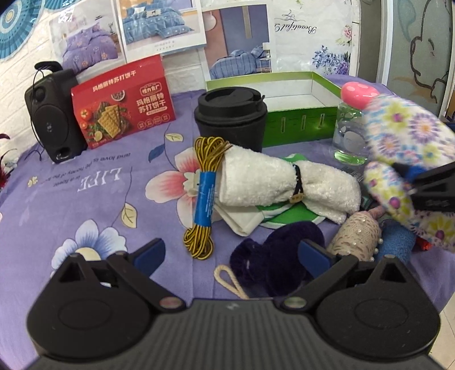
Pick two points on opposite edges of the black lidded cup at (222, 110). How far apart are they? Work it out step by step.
Physical size ≈ 8.0 cm
Opposite edges: (197, 104), (266, 123)
Apparent size = √((266 - 197)² + (123 - 104)²) = 72 px
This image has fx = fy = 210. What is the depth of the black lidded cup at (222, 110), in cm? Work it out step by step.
Depth = focal length × physical size / apparent size = 210 × 8.0 / 72 = 23.3 cm
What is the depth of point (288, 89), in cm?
49.2
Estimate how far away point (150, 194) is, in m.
0.292
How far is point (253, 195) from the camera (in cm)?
20.1
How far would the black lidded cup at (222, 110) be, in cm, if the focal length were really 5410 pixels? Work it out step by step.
Depth = focal length × physical size / apparent size = 5410 × 8.0 / 72 = 601.1 cm
